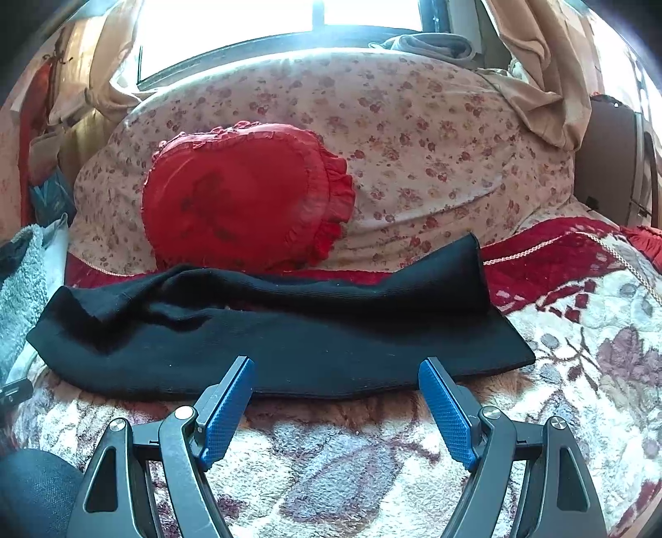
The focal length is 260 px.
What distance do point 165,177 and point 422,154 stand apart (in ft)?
1.775

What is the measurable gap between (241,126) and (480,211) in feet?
1.692

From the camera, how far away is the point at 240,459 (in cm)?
14.0

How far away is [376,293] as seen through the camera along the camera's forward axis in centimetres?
24.4

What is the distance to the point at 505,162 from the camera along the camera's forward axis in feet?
1.522

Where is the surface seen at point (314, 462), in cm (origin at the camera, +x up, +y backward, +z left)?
(-11.2, -14.2, 1.2)

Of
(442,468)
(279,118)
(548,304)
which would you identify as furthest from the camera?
(279,118)

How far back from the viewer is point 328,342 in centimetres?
22.1

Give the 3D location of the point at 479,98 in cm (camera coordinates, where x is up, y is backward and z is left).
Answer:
(49.1, -42.4, -37.2)

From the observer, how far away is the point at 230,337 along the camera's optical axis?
22.7 cm

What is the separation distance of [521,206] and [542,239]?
154 millimetres

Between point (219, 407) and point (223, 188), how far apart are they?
1.282ft

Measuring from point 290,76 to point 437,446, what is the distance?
2.338 feet

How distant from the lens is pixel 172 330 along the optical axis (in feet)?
0.777

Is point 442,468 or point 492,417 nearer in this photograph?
point 492,417

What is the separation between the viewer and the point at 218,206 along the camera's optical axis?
1.248 feet

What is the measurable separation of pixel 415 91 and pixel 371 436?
26.04 inches

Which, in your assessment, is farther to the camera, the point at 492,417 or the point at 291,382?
the point at 291,382

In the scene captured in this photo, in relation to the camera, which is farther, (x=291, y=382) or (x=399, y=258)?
(x=399, y=258)

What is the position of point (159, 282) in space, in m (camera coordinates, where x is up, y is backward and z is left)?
(0.013, -0.272, 0.219)

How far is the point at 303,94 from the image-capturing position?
454 millimetres

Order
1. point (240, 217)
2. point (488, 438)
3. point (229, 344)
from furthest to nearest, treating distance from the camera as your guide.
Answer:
point (240, 217)
point (229, 344)
point (488, 438)

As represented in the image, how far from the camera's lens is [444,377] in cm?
9.5
